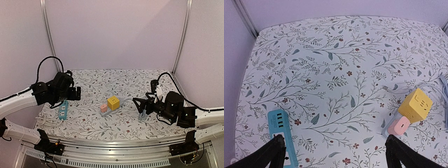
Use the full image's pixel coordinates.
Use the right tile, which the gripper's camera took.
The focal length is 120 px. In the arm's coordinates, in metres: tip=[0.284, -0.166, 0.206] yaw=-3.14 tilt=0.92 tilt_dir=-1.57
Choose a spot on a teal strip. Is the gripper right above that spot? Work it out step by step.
Teal strip: pixel (277, 118)
Going straight down, the gripper lands at: (335, 141)
Gap right in the picture ≈ -0.148 m
Gap up in the picture ≈ 0.048 m
Picture right, in the arm's axes = (cos(yaw), sin(yaw)) = (cos(-3.14), sin(-3.14)) = (-1.000, -0.002)
Picture up, in the arm's axes = (-sin(yaw), cos(yaw)) = (0.002, -1.000)
Move = gap right · picture right + gap up · picture up = -0.148 · (-1.000, -0.002) + 0.048 · (0.002, -1.000) = (0.148, -0.048) m
Goal = tip + move = (0.284, -0.166) + (0.148, -0.048) = (0.432, -0.214) m
Distance to move = √(0.148² + (-0.048)²) = 0.156 m
Lined up (within 0.02 m)? 0.156 ≥ 0.02, so no
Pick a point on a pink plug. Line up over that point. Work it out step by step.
Pink plug: pixel (398, 126)
Going straight down, the gripper lands at: (335, 141)
Gap right in the picture ≈ 0.137 m
Gap up in the picture ≈ 0.023 m
Picture right, in the arm's axes = (cos(yaw), sin(yaw)) = (cos(-3.14), sin(-3.14)) = (-1.000, -0.002)
Picture up, in the arm's axes = (-sin(yaw), cos(yaw)) = (0.002, -1.000)
Move = gap right · picture right + gap up · picture up = 0.137 · (-1.000, -0.002) + 0.023 · (0.002, -1.000) = (-0.137, -0.023) m
Goal = tip + move = (0.284, -0.166) + (-0.137, -0.023) = (0.147, -0.189) m
Distance to move = √((-0.137)² + (-0.023)²) = 0.139 m
Already lined up (within 0.02 m)? 0.139 ≥ 0.02, so no
